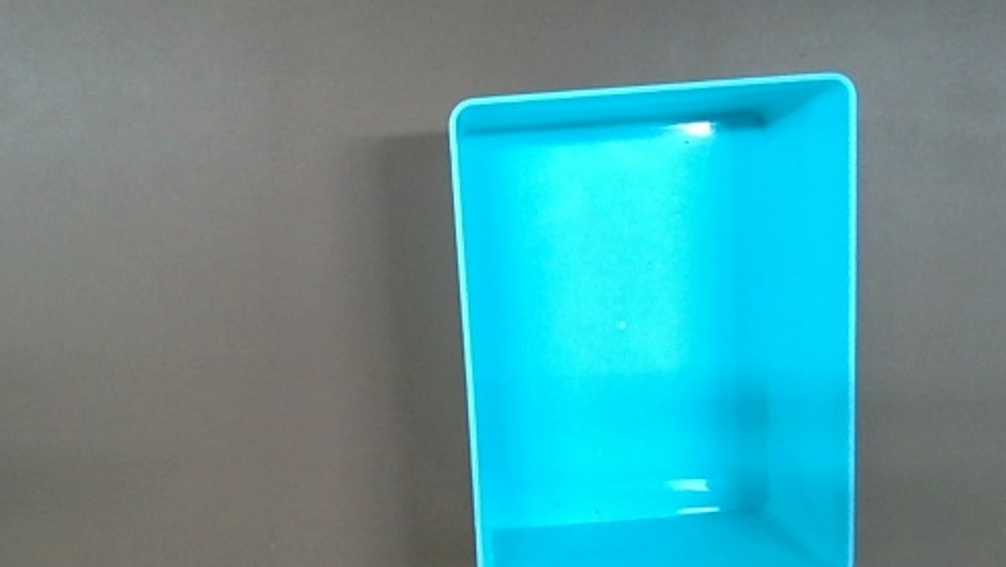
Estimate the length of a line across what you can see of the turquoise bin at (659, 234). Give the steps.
True size ≈ 25.3 cm
Edge pixels: (466, 352), (853, 329)
Apparent size = √((853 − 466)² + (352 − 329)²) = 388 px
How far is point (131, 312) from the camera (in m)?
0.585
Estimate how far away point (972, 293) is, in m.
0.582
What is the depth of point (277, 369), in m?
0.590
